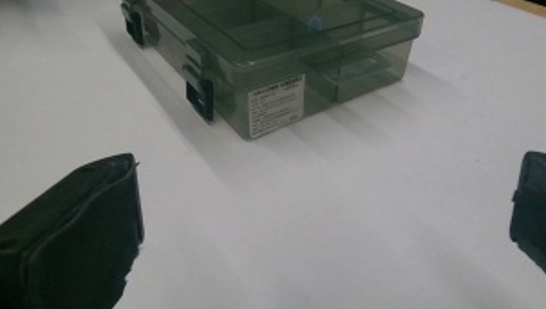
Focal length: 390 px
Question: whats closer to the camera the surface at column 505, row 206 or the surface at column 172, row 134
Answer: The surface at column 505, row 206.

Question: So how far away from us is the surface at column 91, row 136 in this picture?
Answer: 0.216 m.

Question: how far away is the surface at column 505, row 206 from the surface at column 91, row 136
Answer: 0.212 m.

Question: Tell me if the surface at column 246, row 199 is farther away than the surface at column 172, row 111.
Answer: No.

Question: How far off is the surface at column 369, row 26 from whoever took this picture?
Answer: 0.223 m.

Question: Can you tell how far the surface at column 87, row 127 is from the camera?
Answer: 0.222 m.

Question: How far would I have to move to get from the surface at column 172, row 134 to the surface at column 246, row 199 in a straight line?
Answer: 0.065 m.

